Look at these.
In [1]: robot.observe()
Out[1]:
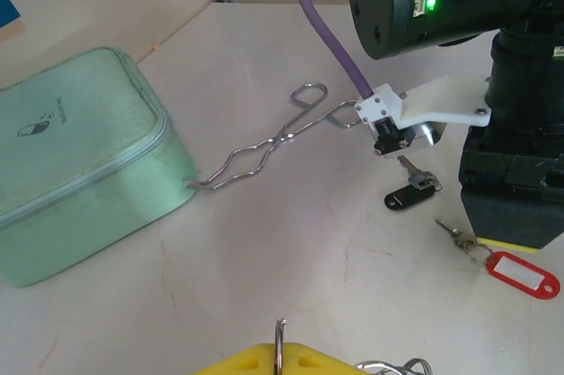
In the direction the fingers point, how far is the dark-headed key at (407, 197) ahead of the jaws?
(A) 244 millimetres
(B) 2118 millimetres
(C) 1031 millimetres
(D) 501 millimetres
A

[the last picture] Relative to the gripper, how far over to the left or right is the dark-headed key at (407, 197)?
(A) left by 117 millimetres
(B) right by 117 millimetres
B

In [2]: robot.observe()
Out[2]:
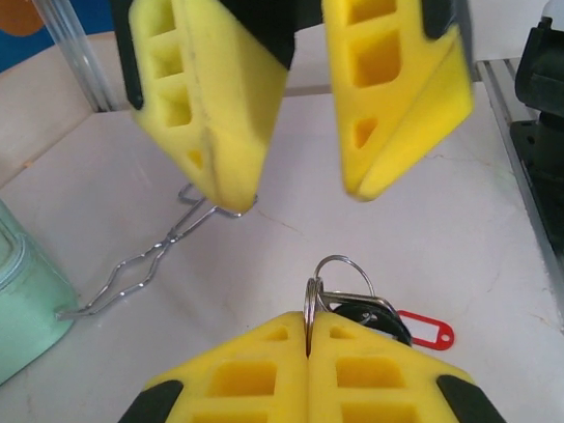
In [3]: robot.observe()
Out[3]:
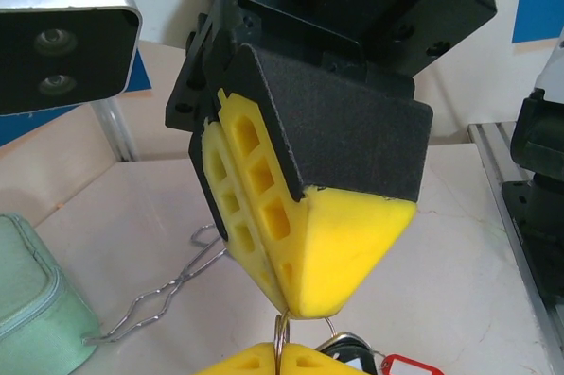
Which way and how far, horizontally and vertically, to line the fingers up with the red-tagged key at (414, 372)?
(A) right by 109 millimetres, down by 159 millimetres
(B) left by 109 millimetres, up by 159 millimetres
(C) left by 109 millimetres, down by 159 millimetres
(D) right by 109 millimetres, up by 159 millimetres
A

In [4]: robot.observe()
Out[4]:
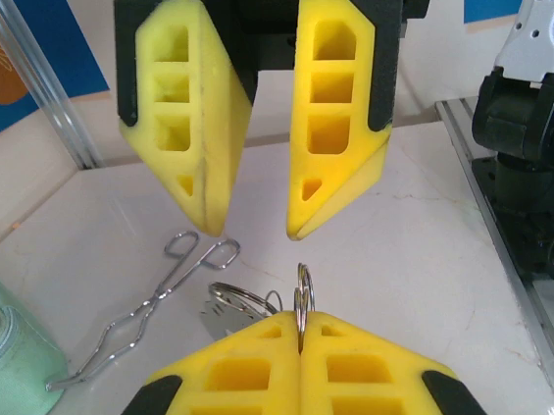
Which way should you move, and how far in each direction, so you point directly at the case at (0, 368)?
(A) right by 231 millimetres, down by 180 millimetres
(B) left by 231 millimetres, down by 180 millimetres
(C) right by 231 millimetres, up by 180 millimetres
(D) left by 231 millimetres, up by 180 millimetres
B

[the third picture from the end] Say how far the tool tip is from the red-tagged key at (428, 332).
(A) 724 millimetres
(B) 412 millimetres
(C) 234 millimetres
C

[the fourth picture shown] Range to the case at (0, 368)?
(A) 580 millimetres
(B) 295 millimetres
B

